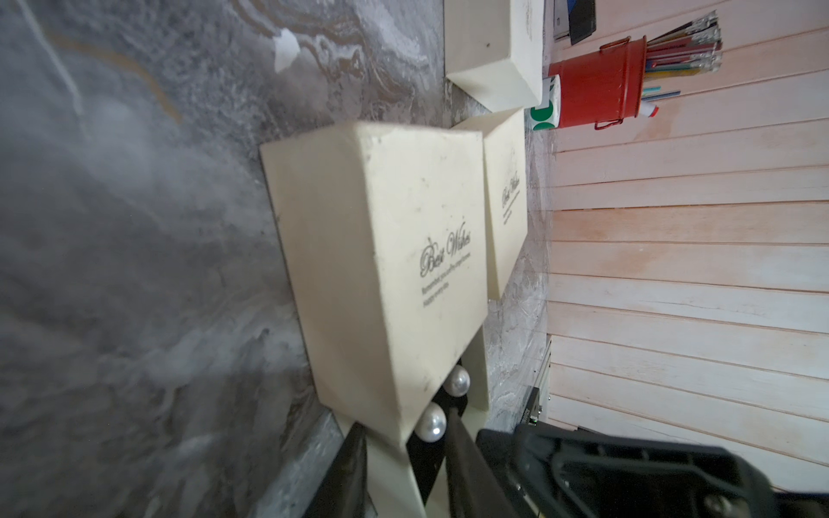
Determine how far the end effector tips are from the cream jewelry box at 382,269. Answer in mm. 57 mm
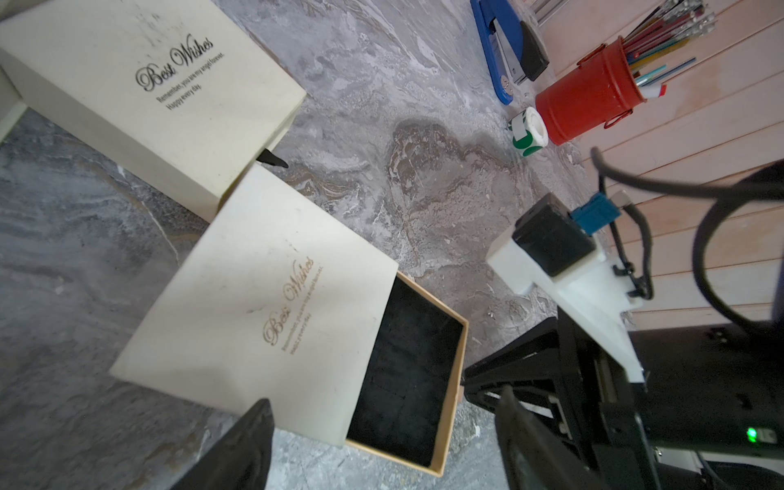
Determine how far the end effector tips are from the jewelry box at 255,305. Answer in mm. 63 mm
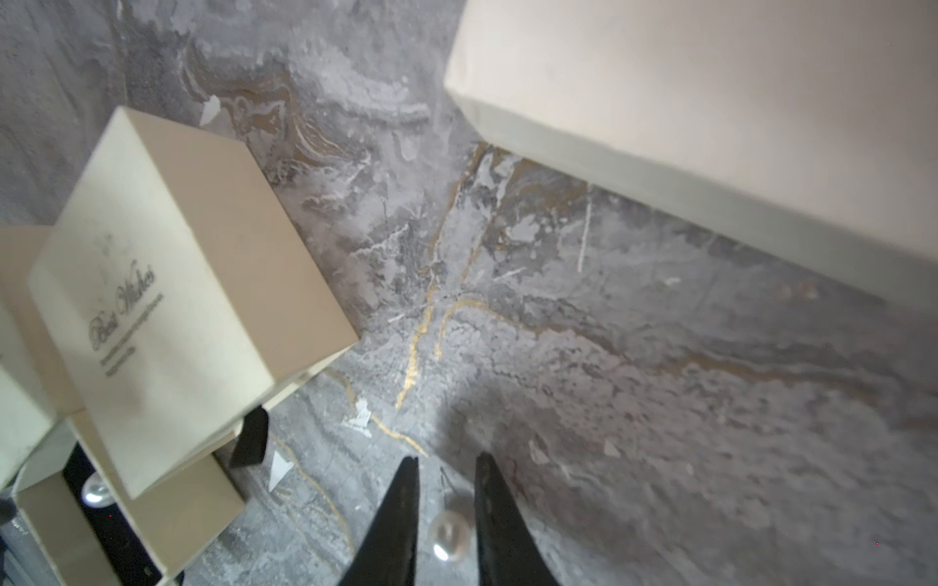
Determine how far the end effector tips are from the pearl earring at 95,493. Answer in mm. 145 mm
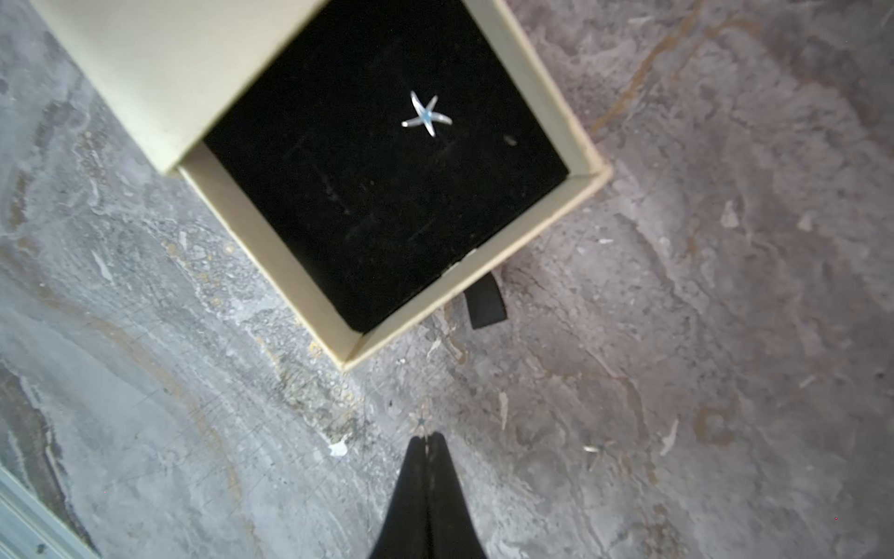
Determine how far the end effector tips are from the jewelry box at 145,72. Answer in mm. 113 mm
